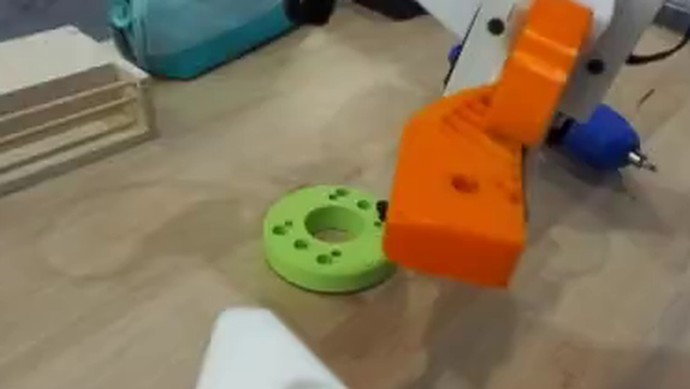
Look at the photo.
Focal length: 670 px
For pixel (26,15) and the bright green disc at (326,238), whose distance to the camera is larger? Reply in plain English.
Given pixel (26,15) and the bright green disc at (326,238), the farther one from the lens is pixel (26,15).

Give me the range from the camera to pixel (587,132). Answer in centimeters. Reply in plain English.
The camera is separated from pixel (587,132) by 51.7 centimeters.

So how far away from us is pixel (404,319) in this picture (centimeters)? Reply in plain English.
From the lens, pixel (404,319) is about 39.1 centimeters away.

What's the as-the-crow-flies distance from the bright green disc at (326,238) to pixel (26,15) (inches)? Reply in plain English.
Measured in 3D, the distance from the bright green disc at (326,238) to pixel (26,15) is 49.3 inches.

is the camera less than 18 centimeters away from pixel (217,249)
No

